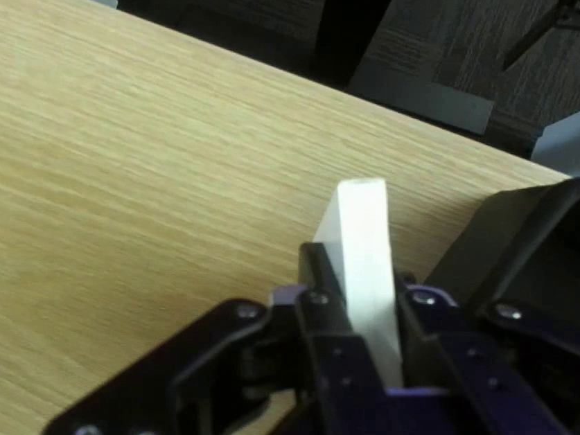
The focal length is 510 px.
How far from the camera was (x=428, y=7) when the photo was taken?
3.373 feet

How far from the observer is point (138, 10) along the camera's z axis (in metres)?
1.001

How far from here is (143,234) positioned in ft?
0.739

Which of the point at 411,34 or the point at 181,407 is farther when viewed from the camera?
the point at 411,34

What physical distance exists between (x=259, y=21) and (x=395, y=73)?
0.286 metres

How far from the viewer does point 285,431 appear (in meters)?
0.088

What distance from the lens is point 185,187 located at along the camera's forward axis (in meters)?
0.227

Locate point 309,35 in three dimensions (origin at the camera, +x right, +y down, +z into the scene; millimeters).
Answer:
(37, -360, 1011)

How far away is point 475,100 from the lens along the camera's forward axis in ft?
3.205

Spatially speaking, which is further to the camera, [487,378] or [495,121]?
[495,121]

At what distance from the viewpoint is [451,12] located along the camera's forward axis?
102.7 centimetres

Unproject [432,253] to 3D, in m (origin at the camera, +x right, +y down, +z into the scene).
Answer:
(0.062, 0.016, 0.230)

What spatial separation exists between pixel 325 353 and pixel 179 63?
0.572 feet

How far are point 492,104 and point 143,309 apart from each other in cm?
91.9

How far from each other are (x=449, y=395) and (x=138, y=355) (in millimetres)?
161

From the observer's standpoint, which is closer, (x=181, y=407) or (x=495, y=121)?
(x=181, y=407)

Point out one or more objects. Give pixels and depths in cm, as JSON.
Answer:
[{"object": "alphabet booklet", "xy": [364, 235], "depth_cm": 14.1}]

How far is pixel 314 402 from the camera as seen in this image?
9.2 centimetres
